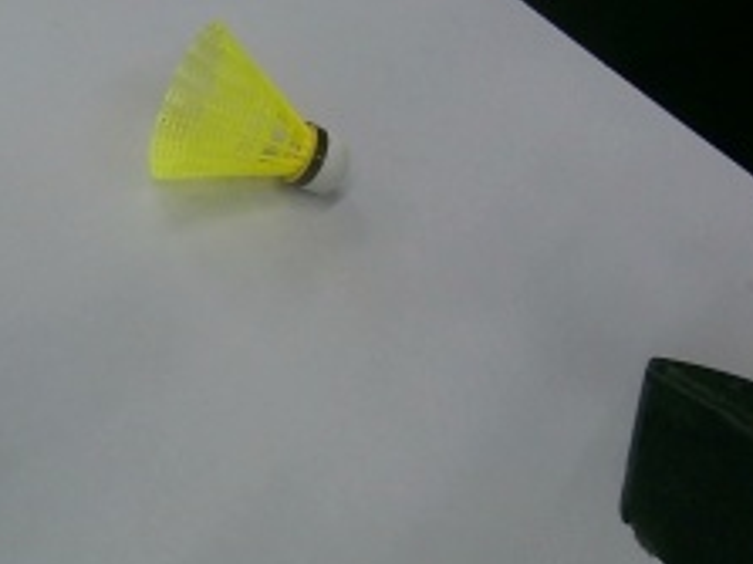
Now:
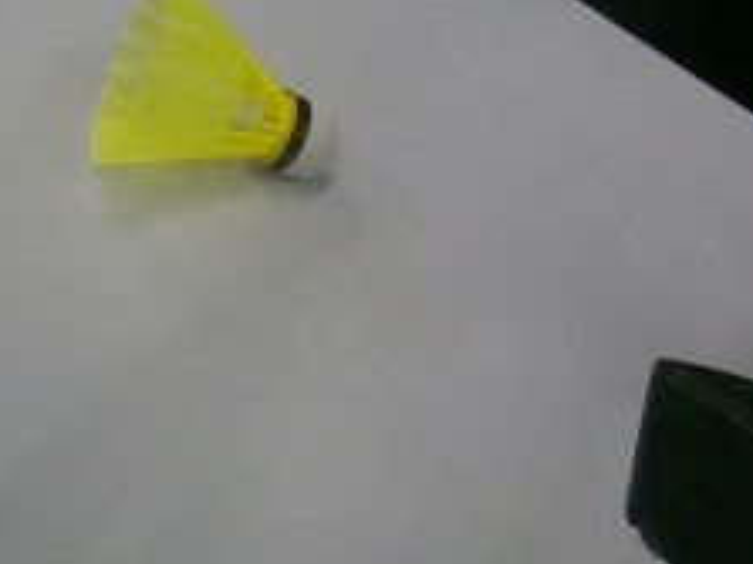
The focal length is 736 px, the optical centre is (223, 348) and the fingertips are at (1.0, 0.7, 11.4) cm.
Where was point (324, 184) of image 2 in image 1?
[337, 198]
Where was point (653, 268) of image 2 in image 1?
[610, 278]
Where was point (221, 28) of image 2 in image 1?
[259, 74]
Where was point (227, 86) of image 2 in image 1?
[262, 117]
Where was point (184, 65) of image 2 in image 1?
[227, 99]
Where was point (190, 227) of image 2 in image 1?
[227, 231]
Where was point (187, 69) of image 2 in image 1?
[229, 102]
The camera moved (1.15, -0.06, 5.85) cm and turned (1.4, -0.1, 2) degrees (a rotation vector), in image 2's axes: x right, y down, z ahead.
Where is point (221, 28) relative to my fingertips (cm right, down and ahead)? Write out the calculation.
Same point in image 1: (259, 74)
Lens distortion: small
Without the rotation = (259, 74) rotated by (-1.4, 0.1, -2) degrees = (251, 93)
Disparity in y = 93 - 28 = 65 px
Pixels from centre = 93 - 348 = -255 px
Depth = (focal length * move down - pixels from centre * move ahead) / disparity = (736 * (-0.06) - (-255) * 5.85) / 65 = (-44.16 - (-1491.75)) / 65 = 1447.59 / 65 = 22.3 cm
Right of the camera = (x - centre x) * depth / focal length = (221 - 223) * 22.3 / 736 = -0.1 cm
Down from the camera = (y - centre y) * depth / focal length = (28 - 348) * 22.3 / 736 = -9.7 cm
Offset = (right, down, depth) - fingertips = (-0.1, -9.7, 22.3) - (1.0, 0.7, 11.4) = (-1.1, -10.4, 10.9) cm
If I closed now, would that point be between the fingertips? no
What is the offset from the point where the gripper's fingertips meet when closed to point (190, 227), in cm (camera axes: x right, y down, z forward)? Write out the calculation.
Same point in image 1: (227, 231)
Lens distortion: small
Without the rotation = (227, 231) rotated by (-1.4, 0.1, -2) degrees = (225, 249)
Disparity in x = 225 - 190 = 35 px
Pixels from centre = 225 - 223 = 2 px
Depth = (focal length * move right - pixels from centre * move ahead) / disparity = (736 * 1.15 - 2 * 5.85) / 35 = (846.4 - 11.7) / 35 = 834.7 / 35 = 23.8 cm
Right of the camera = (x - centre x) * depth / focal length = (190 - 223) * 23.8 / 736 = -1.1 cm
Down from the camera = (y - centre y) * depth / focal length = (227 - 348) * 23.8 / 736 = -3.9 cm
Offset = (right, down, depth) - fingertips = (-1.1, -3.9, 23.8) - (1.0, 0.7, 11.4) = (-2.1, -4.6, 12.4) cm
If I closed now, would that point be between the fingertips? no
